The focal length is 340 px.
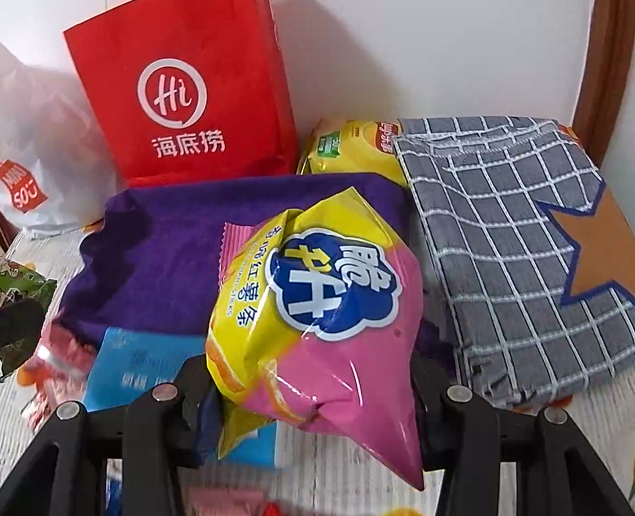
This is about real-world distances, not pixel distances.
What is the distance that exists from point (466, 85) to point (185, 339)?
46.0 centimetres

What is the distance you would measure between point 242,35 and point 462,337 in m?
0.313

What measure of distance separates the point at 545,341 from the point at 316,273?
23.9cm

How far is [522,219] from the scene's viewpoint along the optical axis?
31.0cm

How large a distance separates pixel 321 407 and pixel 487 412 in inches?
1.59

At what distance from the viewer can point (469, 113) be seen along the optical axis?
427 millimetres

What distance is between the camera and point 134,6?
0.724ft

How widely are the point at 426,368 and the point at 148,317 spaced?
0.293 metres

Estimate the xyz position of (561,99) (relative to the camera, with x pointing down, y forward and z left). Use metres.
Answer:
(-0.243, 0.384, -0.385)

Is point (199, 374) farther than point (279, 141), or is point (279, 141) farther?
point (279, 141)

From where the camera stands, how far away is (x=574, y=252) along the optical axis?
10.85 inches

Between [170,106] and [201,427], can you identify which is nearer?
[201,427]

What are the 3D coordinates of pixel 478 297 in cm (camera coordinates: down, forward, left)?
(3.2, 24.1, -12.5)

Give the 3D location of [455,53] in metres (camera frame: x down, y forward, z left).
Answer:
(-0.270, 0.363, -0.186)

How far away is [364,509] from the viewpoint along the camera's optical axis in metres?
0.186

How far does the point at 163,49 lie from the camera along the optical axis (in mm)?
261

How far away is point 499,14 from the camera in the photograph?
1.020ft

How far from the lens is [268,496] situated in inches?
7.75

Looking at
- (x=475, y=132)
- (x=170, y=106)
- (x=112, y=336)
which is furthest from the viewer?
(x=475, y=132)

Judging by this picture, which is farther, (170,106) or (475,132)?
(475,132)

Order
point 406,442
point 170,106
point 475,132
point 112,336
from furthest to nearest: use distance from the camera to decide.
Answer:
point 475,132 > point 170,106 > point 112,336 > point 406,442

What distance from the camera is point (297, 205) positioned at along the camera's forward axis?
1.240 feet

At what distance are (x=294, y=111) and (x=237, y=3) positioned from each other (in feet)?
0.706
